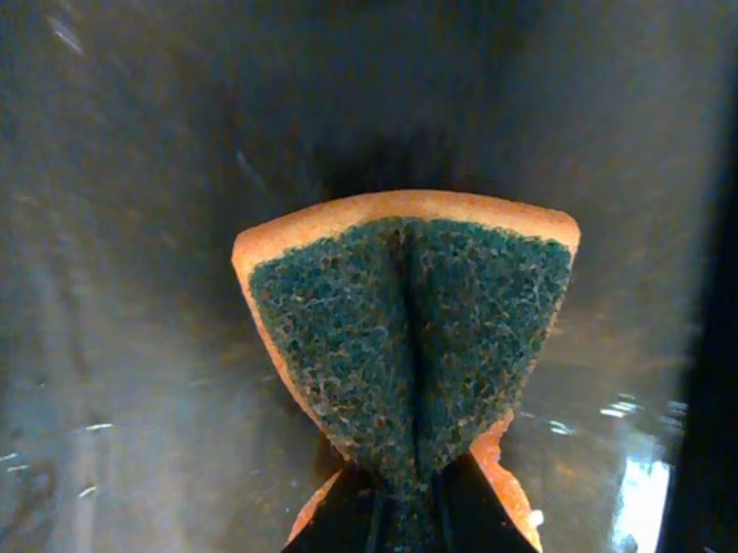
Q1. Depth to point <196, 343>, please. (in cm) Reply in plain English.
A1. It's roughly 11.4 cm from the lens.

Q2. How far from the camera would you say point <505, 297> is, in cm? Reply in plain English.
A2. Maybe 7.5 cm.

Q3. Please report the distance between the lens and point <28, 463>. (in cm) Reply in plain English.
A3. The depth is 12.0 cm.

Q4. What depth does the camera see point <644, 217> at, in cm? Reply in plain English.
A4. Depth: 10.5 cm.

